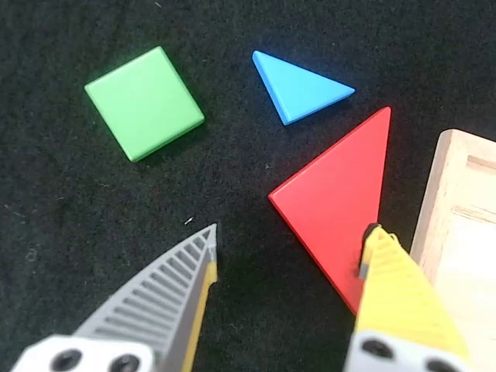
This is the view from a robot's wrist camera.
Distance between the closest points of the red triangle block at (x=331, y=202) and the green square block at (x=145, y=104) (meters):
0.041 metres
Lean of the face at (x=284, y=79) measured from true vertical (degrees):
89 deg
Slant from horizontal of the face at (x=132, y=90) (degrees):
1 deg
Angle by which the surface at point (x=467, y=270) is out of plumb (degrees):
89 deg
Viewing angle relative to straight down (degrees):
8 deg
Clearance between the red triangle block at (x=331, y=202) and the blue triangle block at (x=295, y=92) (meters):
0.013 metres
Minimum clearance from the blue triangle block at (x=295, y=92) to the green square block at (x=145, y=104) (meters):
0.030 metres
